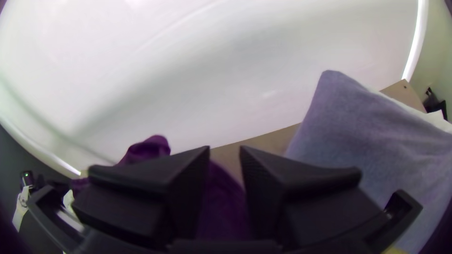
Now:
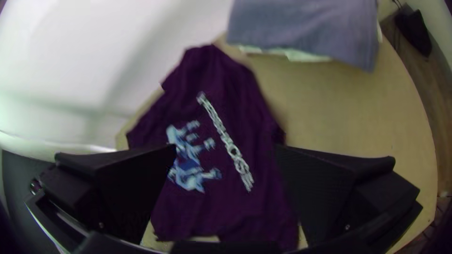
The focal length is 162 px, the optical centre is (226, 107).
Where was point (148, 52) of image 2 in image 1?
[130, 111]
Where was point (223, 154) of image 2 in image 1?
out of view
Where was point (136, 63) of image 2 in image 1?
[112, 117]
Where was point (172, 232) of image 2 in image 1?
out of view
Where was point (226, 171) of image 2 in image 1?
out of view
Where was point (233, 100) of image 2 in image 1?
out of view
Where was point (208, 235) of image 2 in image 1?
out of view
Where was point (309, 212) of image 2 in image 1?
on the gripper
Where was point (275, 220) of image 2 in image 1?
out of view
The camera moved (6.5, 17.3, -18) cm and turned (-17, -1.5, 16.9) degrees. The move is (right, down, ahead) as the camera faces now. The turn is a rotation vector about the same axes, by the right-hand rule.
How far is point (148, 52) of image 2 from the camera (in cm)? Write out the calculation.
Match in image 1: (130, 111)
Lens distortion: too large to triangulate
Depth by eye ≈ 51.2 cm
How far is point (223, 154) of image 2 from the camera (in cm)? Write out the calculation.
Match in image 1: out of view, so can't triangulate
Depth by eye ≈ 37.3 cm
